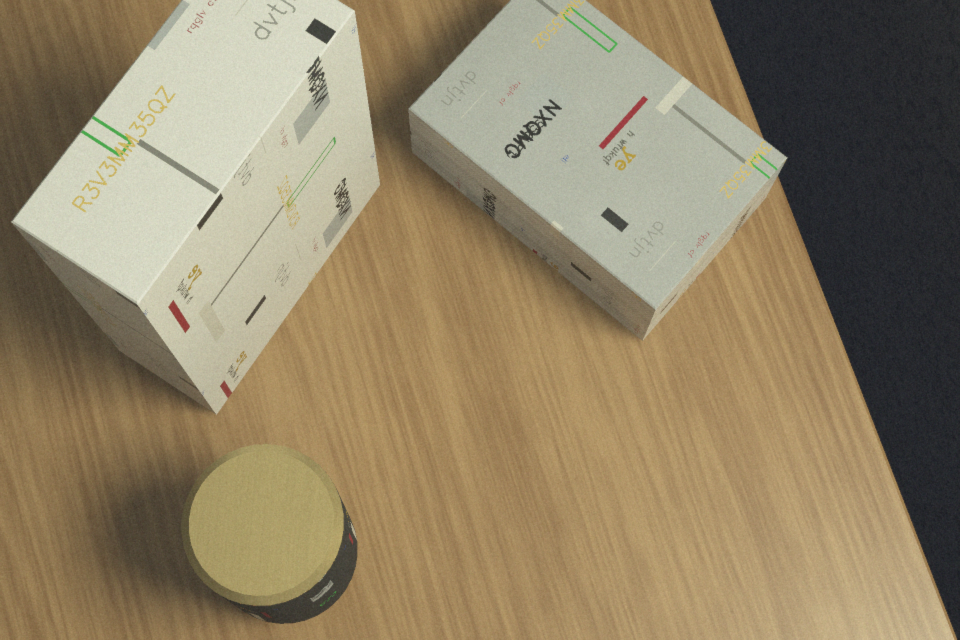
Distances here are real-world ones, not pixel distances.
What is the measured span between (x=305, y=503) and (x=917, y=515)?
73.7 centimetres

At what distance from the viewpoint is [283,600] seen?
2.413 ft

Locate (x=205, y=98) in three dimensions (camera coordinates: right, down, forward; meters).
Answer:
(-0.114, -0.092, 0.679)

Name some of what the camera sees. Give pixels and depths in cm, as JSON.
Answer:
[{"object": "can", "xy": [270, 533], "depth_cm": 74.0}]

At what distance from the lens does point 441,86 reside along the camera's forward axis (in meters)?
0.85

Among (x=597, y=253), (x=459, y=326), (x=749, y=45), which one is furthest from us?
(x=749, y=45)

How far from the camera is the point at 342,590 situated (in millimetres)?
828

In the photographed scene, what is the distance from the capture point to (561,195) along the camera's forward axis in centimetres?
83.1

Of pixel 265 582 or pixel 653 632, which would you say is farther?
pixel 653 632

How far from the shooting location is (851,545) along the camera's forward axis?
85.1 cm

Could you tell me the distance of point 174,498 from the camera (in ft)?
2.80

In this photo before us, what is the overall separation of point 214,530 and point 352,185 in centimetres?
20.5

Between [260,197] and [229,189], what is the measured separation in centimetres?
4.4

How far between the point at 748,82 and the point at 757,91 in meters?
0.02

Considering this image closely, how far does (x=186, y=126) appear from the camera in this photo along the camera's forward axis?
67.5cm

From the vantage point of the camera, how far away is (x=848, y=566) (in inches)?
33.39

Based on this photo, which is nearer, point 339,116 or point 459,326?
point 339,116

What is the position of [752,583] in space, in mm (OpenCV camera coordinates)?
(141, 136, 845)
